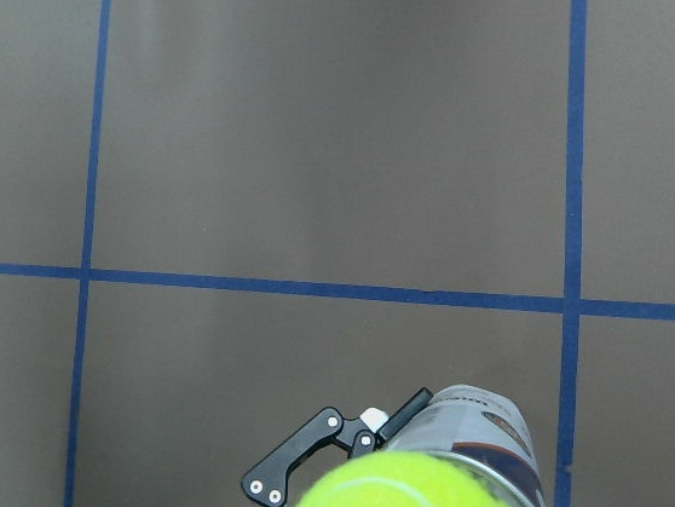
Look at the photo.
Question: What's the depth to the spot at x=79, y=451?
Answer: ~49.2 centimeters

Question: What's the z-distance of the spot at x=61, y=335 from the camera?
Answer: ~50.7 centimeters

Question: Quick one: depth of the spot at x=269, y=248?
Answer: ~43.7 centimeters

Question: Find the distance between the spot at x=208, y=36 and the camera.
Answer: ~46.8 centimeters

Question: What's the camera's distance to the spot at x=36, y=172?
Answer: ~52.8 centimeters

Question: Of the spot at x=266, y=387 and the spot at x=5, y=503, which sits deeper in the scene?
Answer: the spot at x=5, y=503

